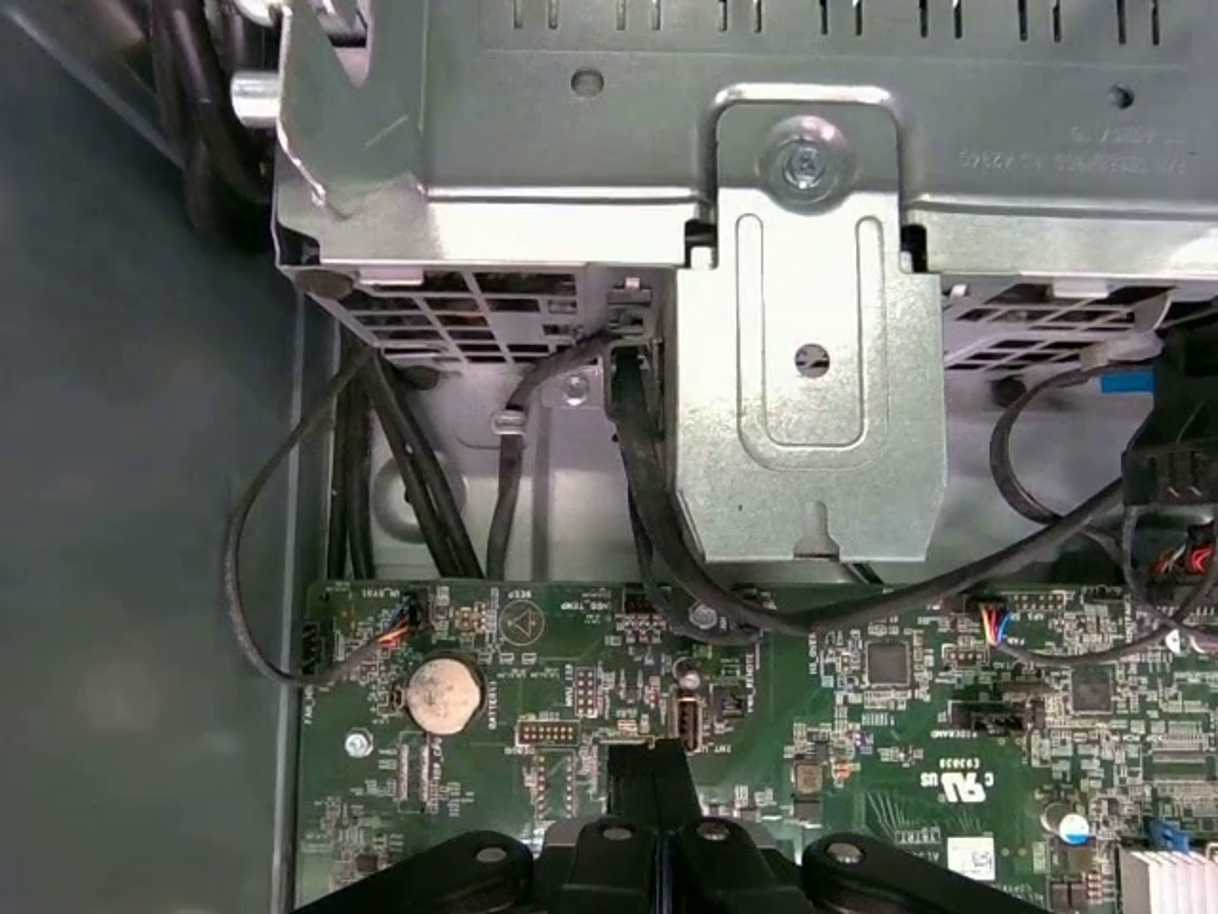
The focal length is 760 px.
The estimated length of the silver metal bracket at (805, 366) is 86 mm.
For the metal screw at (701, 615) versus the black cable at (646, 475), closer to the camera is the black cable.
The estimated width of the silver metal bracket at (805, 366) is 49 mm.
